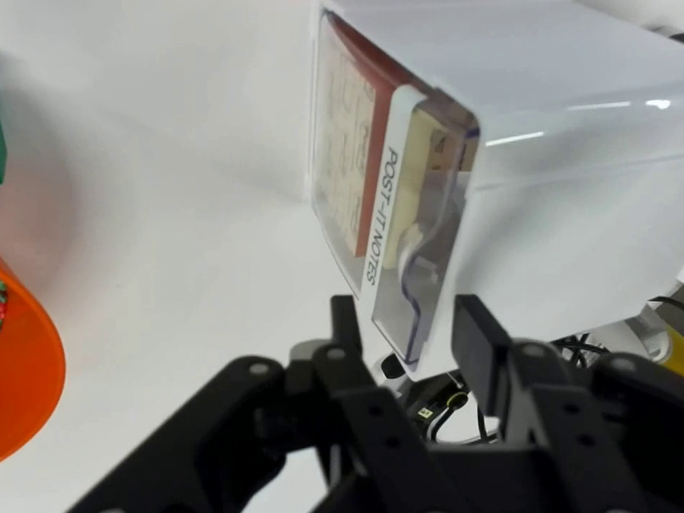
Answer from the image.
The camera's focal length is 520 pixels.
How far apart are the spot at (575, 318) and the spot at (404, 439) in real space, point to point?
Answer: 155 millimetres
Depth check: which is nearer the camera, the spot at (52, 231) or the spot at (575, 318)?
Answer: The spot at (575, 318)
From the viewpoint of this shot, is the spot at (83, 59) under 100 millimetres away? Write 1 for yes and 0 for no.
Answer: 0
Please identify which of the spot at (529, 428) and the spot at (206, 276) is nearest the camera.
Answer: The spot at (529, 428)
